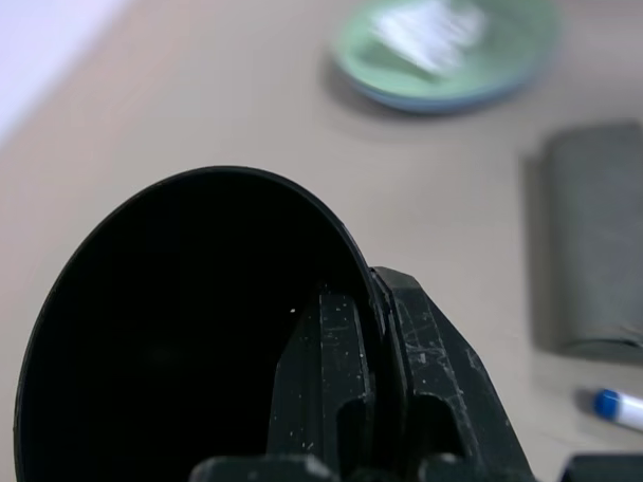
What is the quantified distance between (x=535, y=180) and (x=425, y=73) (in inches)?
4.67

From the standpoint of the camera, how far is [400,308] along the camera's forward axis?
0.244ft

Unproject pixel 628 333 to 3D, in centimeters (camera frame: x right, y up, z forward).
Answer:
(14.3, -4.3, 19.5)

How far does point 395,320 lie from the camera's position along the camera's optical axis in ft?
0.238

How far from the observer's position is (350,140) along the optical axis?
315mm

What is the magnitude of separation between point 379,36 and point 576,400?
29.5 centimetres

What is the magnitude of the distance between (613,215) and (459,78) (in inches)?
5.89

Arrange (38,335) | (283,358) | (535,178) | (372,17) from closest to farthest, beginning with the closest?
(283,358), (38,335), (535,178), (372,17)

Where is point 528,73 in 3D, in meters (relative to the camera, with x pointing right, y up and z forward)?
(0.155, 0.126, 0.310)

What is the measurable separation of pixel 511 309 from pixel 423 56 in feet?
0.681

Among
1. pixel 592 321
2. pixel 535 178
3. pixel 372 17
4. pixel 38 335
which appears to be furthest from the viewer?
pixel 372 17

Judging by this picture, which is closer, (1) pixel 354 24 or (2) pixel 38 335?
(2) pixel 38 335

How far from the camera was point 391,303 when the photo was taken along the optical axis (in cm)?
7.6

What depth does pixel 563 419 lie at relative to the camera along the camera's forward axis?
0.201 meters

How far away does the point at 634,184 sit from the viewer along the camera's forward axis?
0.231 m

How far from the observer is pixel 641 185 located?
0.754 ft

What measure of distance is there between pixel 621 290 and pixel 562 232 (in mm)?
44

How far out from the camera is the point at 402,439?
64mm

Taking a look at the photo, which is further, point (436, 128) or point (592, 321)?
point (436, 128)

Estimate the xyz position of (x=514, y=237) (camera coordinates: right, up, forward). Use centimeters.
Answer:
(11.7, 0.2, 25.3)

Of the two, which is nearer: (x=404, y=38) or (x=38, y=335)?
(x=38, y=335)

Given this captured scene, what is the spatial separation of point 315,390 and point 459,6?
380 mm

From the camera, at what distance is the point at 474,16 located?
342 mm
